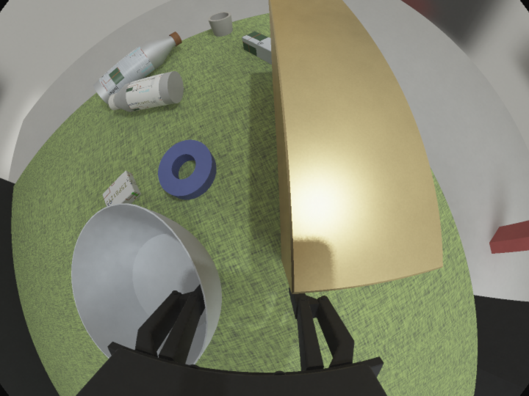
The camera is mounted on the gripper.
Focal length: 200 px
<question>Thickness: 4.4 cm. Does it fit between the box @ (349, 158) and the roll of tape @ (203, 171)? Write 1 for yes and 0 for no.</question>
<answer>1</answer>
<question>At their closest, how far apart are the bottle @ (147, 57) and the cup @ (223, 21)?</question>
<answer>6.5 cm</answer>
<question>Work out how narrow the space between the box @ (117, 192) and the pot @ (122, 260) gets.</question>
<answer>5.2 cm</answer>
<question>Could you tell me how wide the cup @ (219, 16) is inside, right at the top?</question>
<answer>3.7 cm</answer>
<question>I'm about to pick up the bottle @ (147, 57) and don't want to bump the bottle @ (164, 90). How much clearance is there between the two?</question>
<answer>0.6 cm</answer>
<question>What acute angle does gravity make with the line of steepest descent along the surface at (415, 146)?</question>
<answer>90 degrees</answer>
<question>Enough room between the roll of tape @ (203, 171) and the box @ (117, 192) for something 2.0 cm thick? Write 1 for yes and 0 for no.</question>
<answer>1</answer>
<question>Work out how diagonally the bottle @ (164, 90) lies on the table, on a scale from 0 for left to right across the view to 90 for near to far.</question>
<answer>3 degrees</answer>
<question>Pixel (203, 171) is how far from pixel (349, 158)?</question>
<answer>17.9 cm</answer>
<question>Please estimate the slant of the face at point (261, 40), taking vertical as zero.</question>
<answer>90 degrees</answer>
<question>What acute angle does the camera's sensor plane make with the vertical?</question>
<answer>76 degrees</answer>
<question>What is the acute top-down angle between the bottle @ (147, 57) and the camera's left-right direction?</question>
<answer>41 degrees</answer>
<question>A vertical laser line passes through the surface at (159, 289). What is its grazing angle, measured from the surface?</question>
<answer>90 degrees</answer>
